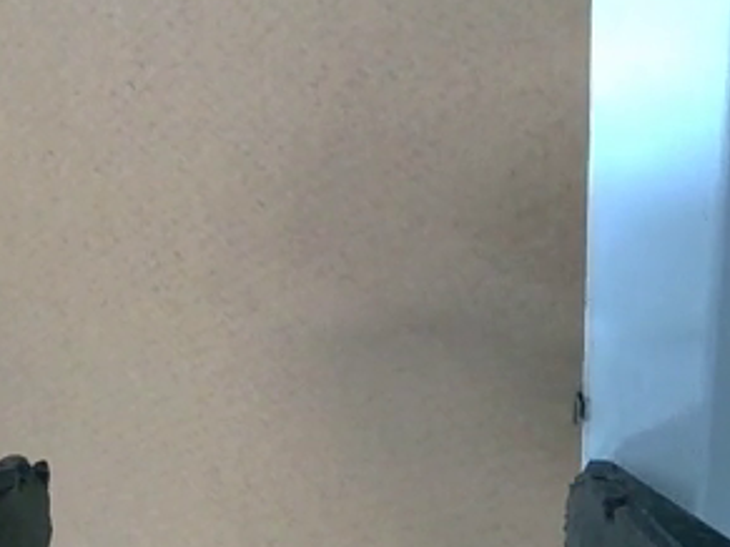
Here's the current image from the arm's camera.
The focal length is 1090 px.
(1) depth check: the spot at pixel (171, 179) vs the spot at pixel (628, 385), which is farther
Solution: the spot at pixel (171, 179)
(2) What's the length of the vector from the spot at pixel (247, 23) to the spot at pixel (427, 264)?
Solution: 0.050 metres
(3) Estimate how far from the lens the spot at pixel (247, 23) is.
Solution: 0.181 metres
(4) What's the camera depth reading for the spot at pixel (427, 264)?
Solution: 0.172 metres
